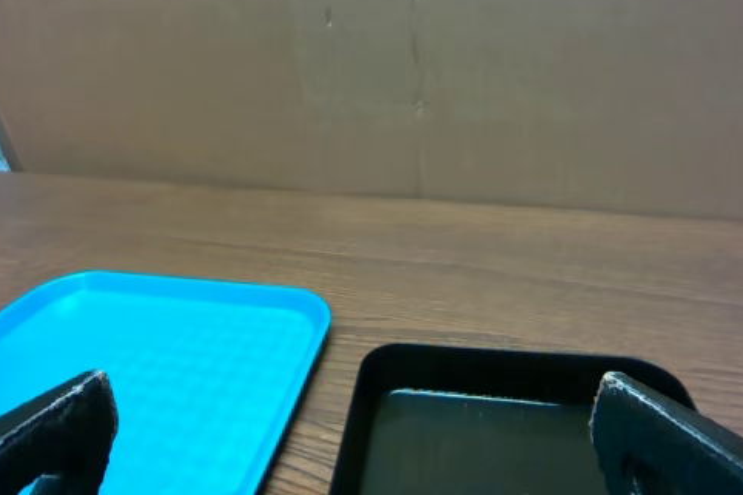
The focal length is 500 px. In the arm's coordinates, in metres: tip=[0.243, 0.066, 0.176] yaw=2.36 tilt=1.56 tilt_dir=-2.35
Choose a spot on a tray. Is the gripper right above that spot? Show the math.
Tray: pixel (204, 347)
Going straight down, the gripper lands: below the image
Gap right in the image ≈ -0.133 m
Gap up in the image ≈ 0.246 m
Image right, in the arm's axes = (cos(yaw), sin(yaw)) = (cos(2.36), sin(2.36)) = (-0.710, 0.704)
Image up, in the arm's axes = (-sin(yaw), cos(yaw)) = (-0.704, -0.710)
Move = gap right · image right + gap up · image up = -0.133 · (-0.710, 0.704) + 0.246 · (-0.704, -0.710) = (-0.079, -0.268) m
Target = tip + move = (0.243, 0.066) + (-0.079, -0.268) = (0.164, -0.202) m
Distance to move = √((-0.079)² + (-0.268)²) = 0.279 m
Lined up (within 0.02 m)? 0.279 ≥ 0.02, so no
